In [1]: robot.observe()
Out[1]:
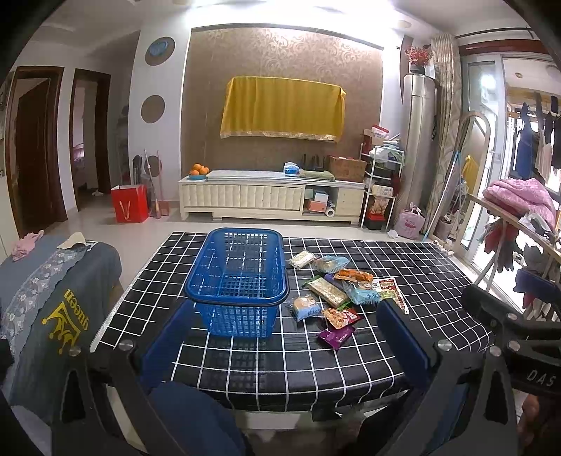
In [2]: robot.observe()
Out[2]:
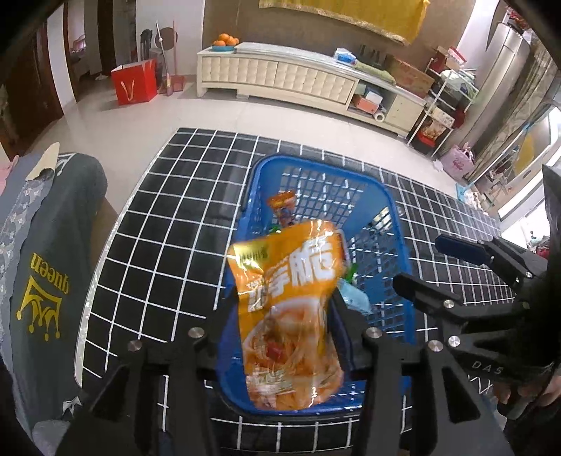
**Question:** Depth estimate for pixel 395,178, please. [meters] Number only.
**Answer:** 0.48

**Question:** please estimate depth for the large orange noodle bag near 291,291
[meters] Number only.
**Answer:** 0.10

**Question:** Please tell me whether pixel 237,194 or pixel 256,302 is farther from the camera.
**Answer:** pixel 237,194

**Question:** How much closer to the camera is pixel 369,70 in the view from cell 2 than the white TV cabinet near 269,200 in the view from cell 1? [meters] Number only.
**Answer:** 0.82

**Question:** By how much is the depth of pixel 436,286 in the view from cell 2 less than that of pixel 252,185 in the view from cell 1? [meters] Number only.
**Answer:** 1.72

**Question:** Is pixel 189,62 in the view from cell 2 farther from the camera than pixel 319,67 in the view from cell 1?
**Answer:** no

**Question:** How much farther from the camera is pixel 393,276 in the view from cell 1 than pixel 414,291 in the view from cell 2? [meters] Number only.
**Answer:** 0.50

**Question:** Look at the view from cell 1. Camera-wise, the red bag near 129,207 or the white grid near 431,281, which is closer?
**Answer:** white grid

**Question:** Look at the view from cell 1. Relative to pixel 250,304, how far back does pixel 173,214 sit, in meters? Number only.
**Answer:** 1.70

